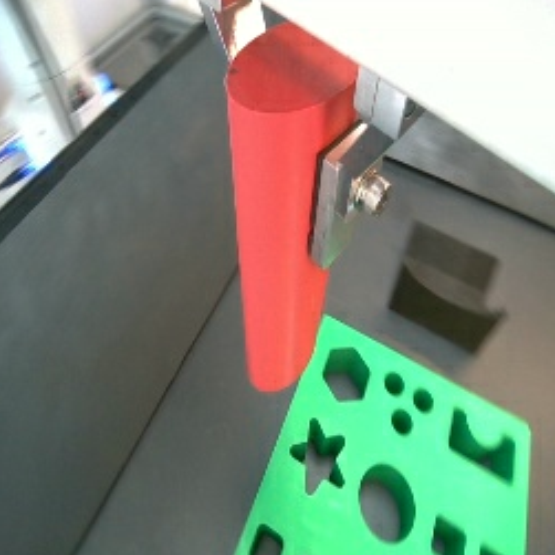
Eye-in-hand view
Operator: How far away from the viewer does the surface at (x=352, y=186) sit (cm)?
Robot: 12.4 cm
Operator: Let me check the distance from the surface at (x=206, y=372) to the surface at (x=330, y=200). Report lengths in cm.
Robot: 34.4 cm
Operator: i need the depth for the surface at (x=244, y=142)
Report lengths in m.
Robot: 0.126 m
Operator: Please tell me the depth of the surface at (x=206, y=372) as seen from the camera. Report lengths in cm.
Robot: 43.7 cm
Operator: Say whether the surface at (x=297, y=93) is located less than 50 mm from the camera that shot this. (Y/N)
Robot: N
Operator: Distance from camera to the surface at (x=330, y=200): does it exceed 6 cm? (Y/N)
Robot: Y
